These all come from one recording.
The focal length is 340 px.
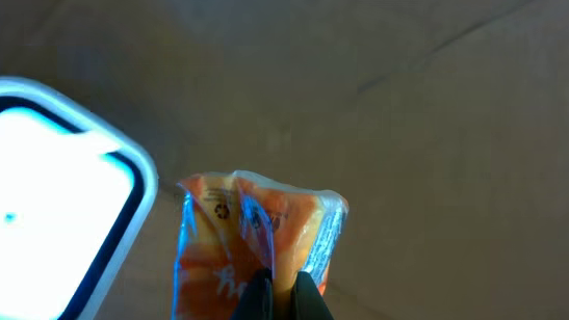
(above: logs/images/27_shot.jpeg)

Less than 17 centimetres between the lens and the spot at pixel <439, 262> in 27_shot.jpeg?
no
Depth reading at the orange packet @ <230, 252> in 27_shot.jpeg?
10.3 centimetres
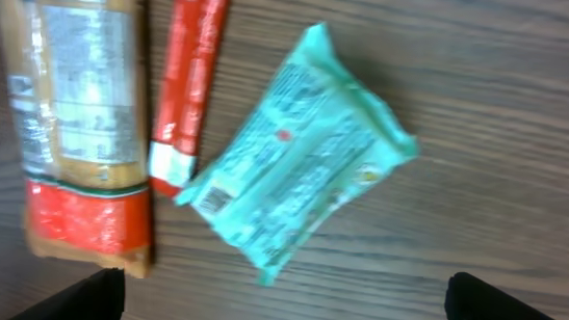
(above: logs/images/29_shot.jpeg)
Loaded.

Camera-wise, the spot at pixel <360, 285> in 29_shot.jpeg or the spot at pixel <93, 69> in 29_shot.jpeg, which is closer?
the spot at pixel <93, 69> in 29_shot.jpeg
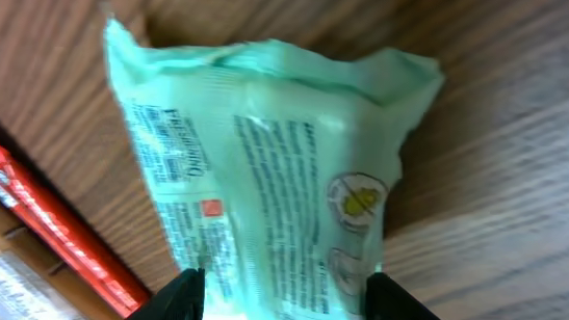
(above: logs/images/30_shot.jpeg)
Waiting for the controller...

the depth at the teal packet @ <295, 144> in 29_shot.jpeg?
16.5 centimetres
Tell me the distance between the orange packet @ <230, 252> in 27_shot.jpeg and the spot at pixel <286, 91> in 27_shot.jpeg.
13.5 centimetres
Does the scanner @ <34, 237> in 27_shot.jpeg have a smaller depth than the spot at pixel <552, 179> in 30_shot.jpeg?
no
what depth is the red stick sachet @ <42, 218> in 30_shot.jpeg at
15.4 centimetres
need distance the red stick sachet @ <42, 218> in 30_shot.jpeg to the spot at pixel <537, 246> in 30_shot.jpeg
19.0 centimetres
